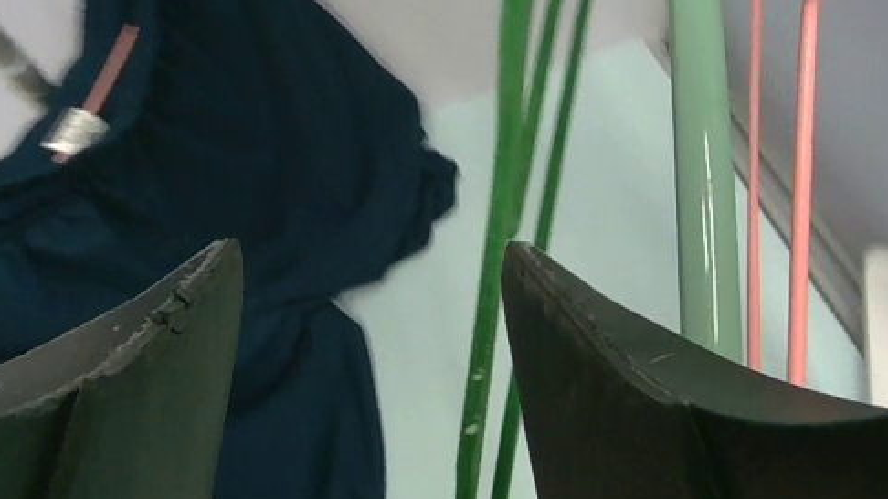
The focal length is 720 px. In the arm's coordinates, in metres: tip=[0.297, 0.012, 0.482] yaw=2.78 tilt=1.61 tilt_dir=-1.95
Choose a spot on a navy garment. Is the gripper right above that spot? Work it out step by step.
Navy garment: pixel (262, 132)
Where the gripper would land: below the image
Gap right in the image ≈ -0.176 m
Gap up in the image ≈ 0.325 m
Image right, in the arm's axes = (cos(yaw), sin(yaw)) = (cos(2.78), sin(2.78)) = (-0.935, 0.354)
Image up, in the arm's axes = (-sin(yaw), cos(yaw)) = (-0.354, -0.935)
Move = gap right × image right + gap up × image up = -0.176 × (-0.935, 0.354) + 0.325 × (-0.354, -0.935) = (0.050, -0.366) m
Target = tip + move = (0.297, 0.012) + (0.050, -0.366) = (0.347, -0.354) m
Length of the move = √(0.050² + (-0.366)²) = 0.369 m
Lined up (within 0.02 m)? 0.369 ≥ 0.02, so no
